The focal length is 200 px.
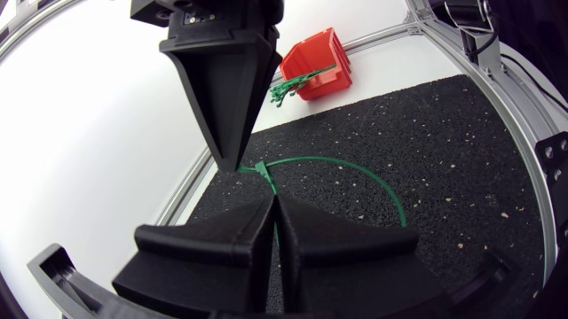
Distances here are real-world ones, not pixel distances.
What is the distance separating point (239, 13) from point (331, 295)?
9.7 cm

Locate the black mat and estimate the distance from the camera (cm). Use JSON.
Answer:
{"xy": [445, 133], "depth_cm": 19.5}

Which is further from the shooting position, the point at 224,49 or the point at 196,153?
the point at 196,153

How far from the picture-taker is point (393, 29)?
1.645ft

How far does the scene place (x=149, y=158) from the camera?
0.478 metres

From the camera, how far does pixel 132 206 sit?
406 millimetres

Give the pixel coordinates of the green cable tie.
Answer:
(269,180)

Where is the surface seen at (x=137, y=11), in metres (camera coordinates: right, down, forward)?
(-0.086, -0.082, 0.082)

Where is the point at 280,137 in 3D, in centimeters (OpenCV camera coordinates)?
(1.2, -1.5, 43.4)

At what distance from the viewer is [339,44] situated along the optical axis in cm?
50.7

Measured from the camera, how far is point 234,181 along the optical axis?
411mm

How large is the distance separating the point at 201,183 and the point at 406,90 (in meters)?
0.541

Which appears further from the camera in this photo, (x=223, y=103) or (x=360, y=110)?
(x=360, y=110)

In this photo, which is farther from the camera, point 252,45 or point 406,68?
point 406,68

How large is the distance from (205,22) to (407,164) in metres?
0.247

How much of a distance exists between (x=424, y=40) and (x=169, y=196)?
2.832ft

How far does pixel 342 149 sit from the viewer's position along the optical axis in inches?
11.82

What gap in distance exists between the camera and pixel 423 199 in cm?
16.4

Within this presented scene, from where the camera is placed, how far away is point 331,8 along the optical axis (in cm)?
55.5
